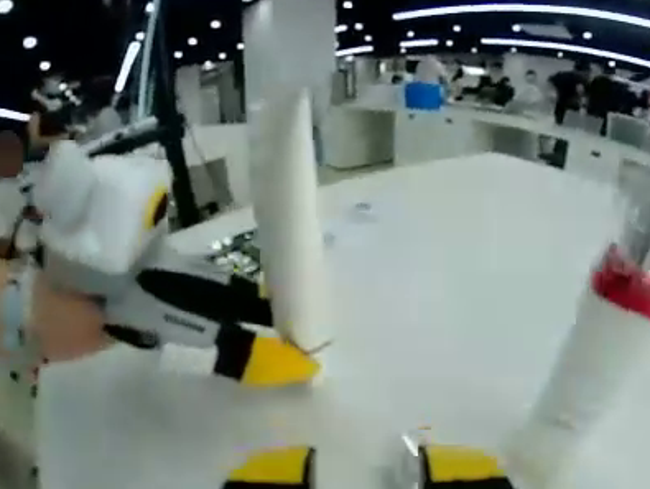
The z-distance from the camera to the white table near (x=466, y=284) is 33.0 cm.
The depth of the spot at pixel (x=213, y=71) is 424.6 cm.
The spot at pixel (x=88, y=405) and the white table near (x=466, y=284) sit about 37.7 cm from each other.
